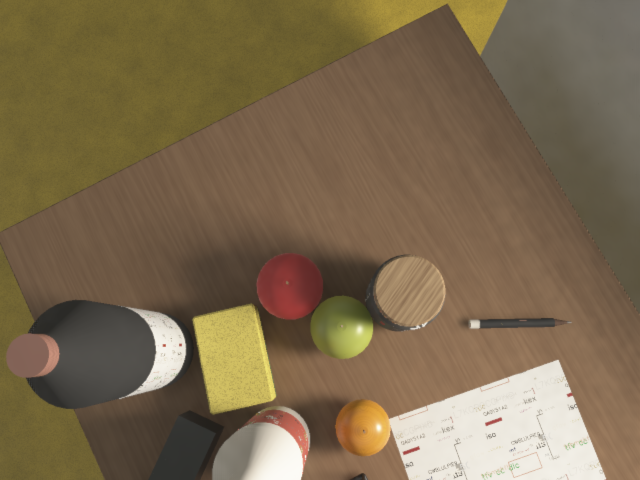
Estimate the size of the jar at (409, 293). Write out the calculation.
True span ≈ 7.9 cm
Edge pixels: (366, 293), (444, 293)
Span in the image = 444 - 366 = 78 px
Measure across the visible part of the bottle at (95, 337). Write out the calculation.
True span ≈ 8.4 cm
Edge pixels: (86, 300), (111, 399)
Span in the image = √((111 - 86)² + (399 - 300)²) = 102 px
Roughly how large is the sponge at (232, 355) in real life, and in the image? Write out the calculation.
True span ≈ 10.9 cm
Edge pixels: (223, 310), (243, 406)
Span in the image = √((243 - 223)² + (406 - 310)²) = 98 px
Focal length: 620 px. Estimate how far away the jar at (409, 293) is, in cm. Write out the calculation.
Depth = focal length × true span / span in the image = 620 × 7.9 / 78 = 62.8 cm
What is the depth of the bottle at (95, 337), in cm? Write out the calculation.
Depth = focal length × true span / span in the image = 620 × 8.4 / 102 = 51.1 cm
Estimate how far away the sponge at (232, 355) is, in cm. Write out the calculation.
Depth = focal length × true span / span in the image = 620 × 10.9 / 98 = 69.0 cm
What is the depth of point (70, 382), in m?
0.465
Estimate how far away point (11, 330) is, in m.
1.365
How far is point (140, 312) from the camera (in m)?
0.603
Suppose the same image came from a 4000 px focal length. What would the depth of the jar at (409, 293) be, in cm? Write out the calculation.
Depth = focal length × true span / span in the image = 4000 × 7.9 / 78 = 405.1 cm
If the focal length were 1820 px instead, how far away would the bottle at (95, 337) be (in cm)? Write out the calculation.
Depth = focal length × true span / span in the image = 1820 × 8.4 / 102 = 149.9 cm
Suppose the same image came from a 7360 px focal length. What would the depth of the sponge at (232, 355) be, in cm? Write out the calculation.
Depth = focal length × true span / span in the image = 7360 × 10.9 / 98 = 818.6 cm
